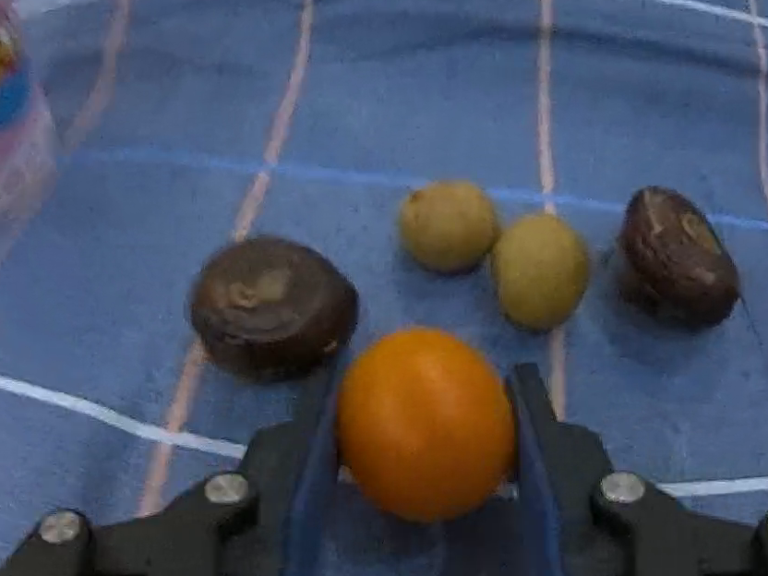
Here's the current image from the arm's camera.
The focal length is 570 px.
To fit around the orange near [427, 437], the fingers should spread 3.4 cm.
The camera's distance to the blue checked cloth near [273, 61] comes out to 20.4 cm.
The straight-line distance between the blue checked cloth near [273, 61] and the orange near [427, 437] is 16.0 cm.
